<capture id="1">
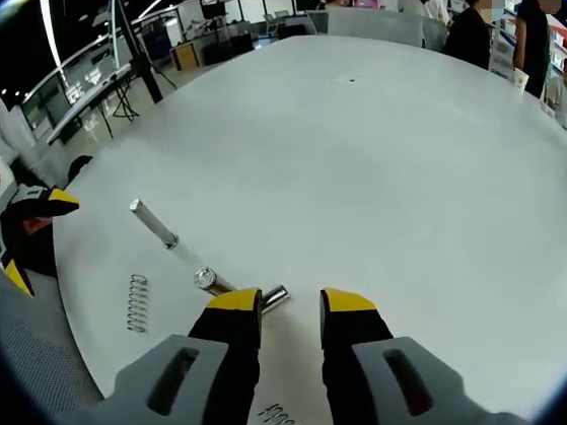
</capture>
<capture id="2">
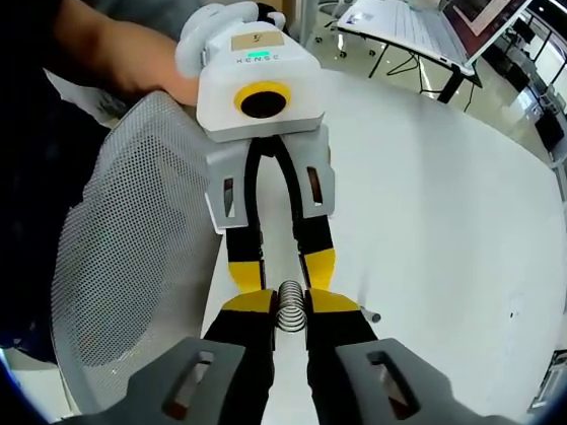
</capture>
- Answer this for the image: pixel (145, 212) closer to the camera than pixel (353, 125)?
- Yes
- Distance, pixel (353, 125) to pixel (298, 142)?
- 25.7 centimetres
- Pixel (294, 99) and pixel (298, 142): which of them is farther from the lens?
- Pixel (298, 142)
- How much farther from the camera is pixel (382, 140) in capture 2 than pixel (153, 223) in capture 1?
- 17.5 centimetres
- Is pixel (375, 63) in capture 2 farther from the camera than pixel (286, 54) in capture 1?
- Yes
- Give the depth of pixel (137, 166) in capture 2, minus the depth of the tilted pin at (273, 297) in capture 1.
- 5.2 centimetres
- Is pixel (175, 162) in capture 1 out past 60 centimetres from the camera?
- No
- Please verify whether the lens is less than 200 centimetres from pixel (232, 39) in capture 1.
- No
